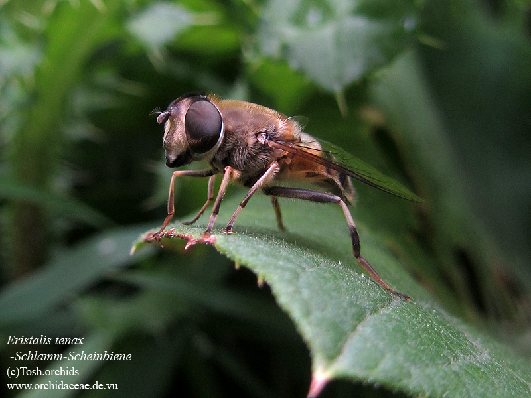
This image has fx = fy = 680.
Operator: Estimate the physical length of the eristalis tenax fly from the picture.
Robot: 1.5 centimetres
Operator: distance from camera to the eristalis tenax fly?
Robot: 3.8 centimetres
